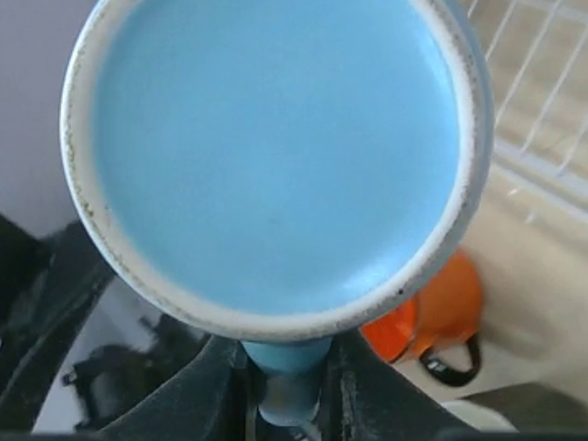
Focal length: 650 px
In this picture, how far from the camera is the surface at (389, 2), in millimetres? Tell me briefly.
Answer: Approximately 84 millimeters.
How far away from the viewer does the surface at (122, 171) sit, in millimetres? Answer in a sentence.
Answer: Its depth is about 90 millimeters.
Does the surface at (9, 227) or the surface at (213, 51) sit farther from the camera? Answer in a sentence.
Answer: The surface at (9, 227) is the more distant one.
Going by depth from the camera, is the surface at (317, 326) the nearer one relative to the surface at (60, 306)? Yes or no?
Answer: yes
Depth estimate for the surface at (524, 109), please. Report lengths in millimetres. Tell me briefly.
Answer: 438 millimeters or so.
What's the distance between the surface at (60, 306) and the surface at (9, 227), in millimetres? Tell me briefly.
Answer: Looks like 54 millimeters.
I want to know how far the surface at (122, 171) is from the surface at (213, 51). Report lengths in millimetres. Answer in a sentence.
Answer: It comes to 21 millimeters.
